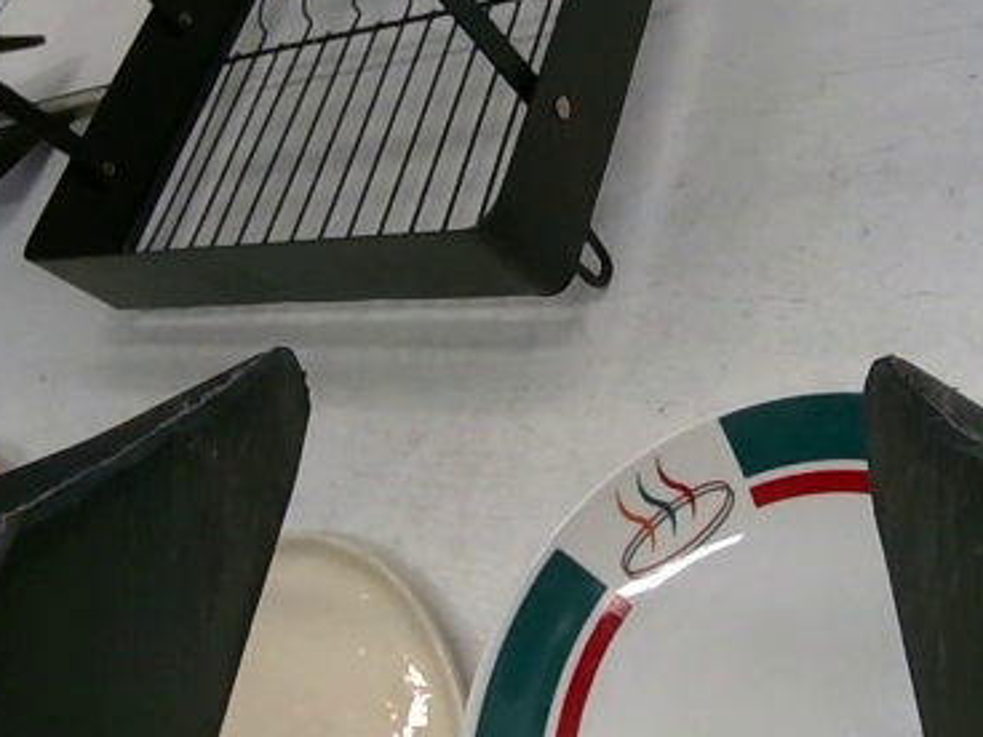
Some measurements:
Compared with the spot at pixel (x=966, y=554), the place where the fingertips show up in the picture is higher.
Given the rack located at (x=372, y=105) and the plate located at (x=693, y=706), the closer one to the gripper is the plate.
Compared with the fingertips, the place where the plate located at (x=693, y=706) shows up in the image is lower.
